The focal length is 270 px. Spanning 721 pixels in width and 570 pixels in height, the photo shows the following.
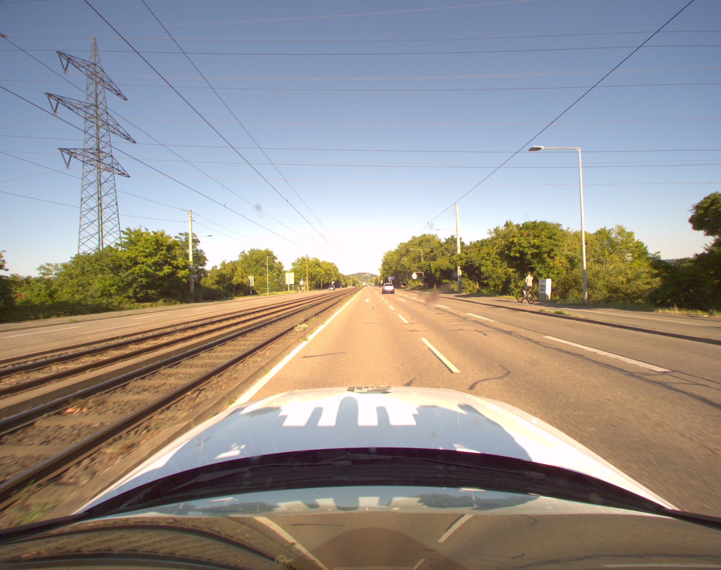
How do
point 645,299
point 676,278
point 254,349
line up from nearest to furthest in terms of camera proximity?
point 254,349 < point 676,278 < point 645,299

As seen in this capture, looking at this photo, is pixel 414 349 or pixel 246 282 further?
pixel 246 282

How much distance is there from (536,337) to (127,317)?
79.7 ft

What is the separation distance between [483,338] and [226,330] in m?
8.43

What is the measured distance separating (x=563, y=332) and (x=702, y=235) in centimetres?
645

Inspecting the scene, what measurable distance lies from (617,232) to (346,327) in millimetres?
49500

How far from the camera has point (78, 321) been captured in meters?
17.0

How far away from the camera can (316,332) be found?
8760 mm

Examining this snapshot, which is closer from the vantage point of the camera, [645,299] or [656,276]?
[656,276]

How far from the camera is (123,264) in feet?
77.6

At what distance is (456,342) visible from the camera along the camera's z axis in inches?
273

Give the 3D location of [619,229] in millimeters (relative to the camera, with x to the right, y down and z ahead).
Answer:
(38941, -8172, 41314)

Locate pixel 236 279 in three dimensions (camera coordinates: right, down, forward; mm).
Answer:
(-21983, -695, 45798)

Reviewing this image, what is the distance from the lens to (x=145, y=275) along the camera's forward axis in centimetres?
2592

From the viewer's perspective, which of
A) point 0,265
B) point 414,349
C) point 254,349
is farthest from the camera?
point 0,265

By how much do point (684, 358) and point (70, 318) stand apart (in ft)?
95.9

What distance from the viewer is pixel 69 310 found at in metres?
19.3

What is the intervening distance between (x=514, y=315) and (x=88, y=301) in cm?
3287

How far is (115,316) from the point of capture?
19408 mm

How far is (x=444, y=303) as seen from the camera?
2011 centimetres

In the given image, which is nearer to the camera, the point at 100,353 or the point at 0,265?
the point at 100,353

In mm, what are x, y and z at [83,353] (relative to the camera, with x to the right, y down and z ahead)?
(-7348, 1813, 7036)

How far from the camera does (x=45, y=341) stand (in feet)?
30.6
